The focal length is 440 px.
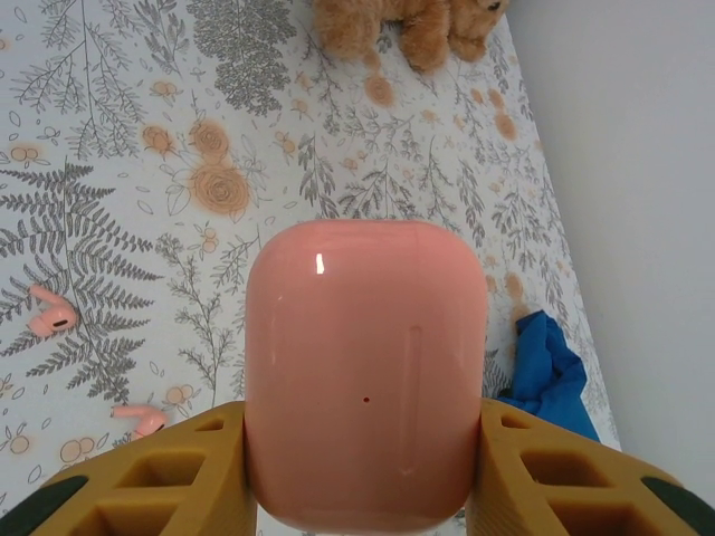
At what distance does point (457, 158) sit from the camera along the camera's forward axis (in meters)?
0.503

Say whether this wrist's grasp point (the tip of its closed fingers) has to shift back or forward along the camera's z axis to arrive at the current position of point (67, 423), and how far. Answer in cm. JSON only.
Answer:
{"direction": "forward", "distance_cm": 15.3}

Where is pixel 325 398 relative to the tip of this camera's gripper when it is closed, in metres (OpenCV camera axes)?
(-0.006, -0.012, -0.019)

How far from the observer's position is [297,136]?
39.2cm

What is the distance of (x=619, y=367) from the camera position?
55.0 centimetres

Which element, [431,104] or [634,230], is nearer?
[431,104]

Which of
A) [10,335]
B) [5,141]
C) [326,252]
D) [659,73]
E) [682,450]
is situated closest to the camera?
[326,252]

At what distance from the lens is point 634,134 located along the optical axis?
1.798 feet

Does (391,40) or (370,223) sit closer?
(370,223)

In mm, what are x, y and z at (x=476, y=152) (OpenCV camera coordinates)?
(141, -137, 526)

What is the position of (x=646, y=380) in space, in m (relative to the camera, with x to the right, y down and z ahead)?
(0.346, 0.136, 0.525)

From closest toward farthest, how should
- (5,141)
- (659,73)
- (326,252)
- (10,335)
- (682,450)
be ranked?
(326,252)
(10,335)
(5,141)
(682,450)
(659,73)

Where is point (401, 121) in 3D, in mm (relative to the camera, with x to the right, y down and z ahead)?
(46, -157, 472)

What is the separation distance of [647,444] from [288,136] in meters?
0.539

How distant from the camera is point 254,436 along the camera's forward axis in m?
0.079

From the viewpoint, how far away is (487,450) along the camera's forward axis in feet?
0.239

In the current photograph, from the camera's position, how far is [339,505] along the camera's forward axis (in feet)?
0.255

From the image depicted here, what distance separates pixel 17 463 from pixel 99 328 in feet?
0.260

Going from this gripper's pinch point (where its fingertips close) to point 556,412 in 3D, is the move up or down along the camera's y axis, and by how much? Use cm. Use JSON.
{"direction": "down", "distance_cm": 9.5}

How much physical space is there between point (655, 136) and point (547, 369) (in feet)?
1.092

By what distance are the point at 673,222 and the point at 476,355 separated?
0.555 metres

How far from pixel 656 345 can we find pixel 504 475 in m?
0.564

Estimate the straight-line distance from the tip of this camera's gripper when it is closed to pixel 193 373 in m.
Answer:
0.228

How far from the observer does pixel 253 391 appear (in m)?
0.078

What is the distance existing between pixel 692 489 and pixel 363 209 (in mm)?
478

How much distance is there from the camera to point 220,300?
1.029ft

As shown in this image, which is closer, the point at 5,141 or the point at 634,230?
the point at 5,141
